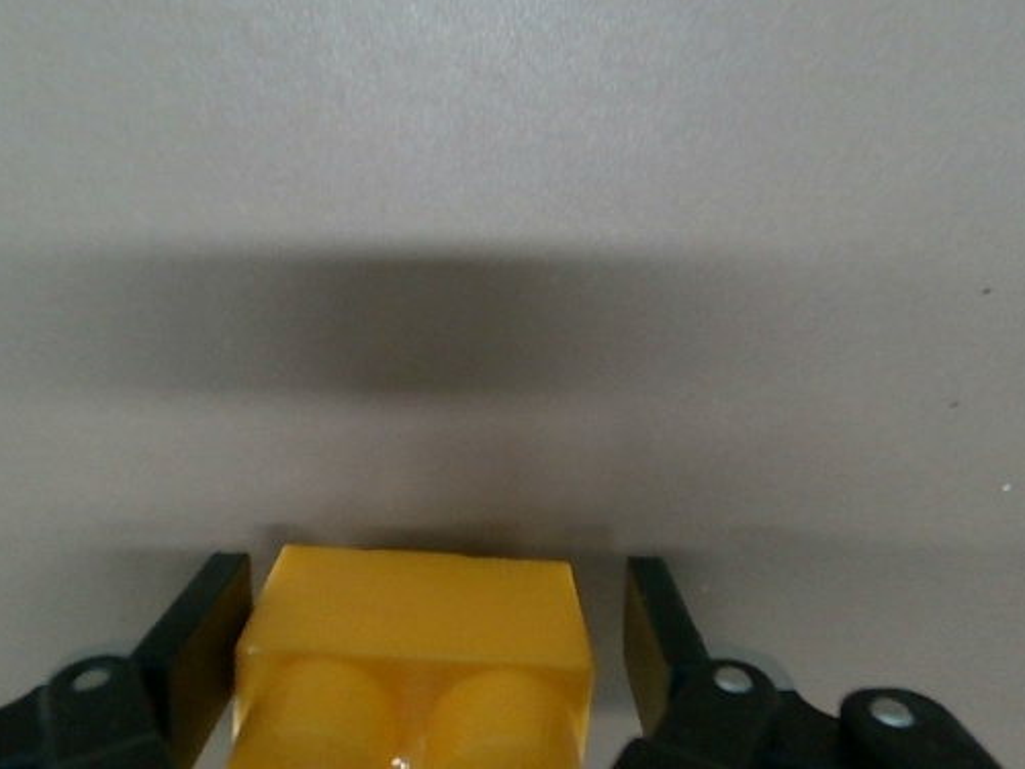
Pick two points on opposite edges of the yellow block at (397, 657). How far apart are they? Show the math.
Real span ≈ 6.0 cm
Opposite edges: (238, 657), (590, 657)
Span in pixels = 590 − 238 = 352 px
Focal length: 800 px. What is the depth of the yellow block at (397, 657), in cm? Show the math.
Distance = focal length × real span / span in pixels = 800 × 6.0 / 352 = 13.6 cm
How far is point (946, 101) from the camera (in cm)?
16.2
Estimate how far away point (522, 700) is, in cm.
12.9
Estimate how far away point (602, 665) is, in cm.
17.9
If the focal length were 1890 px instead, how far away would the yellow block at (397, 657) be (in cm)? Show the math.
Distance = focal length × real span / span in pixels = 1890 × 6.0 / 352 = 32.2 cm
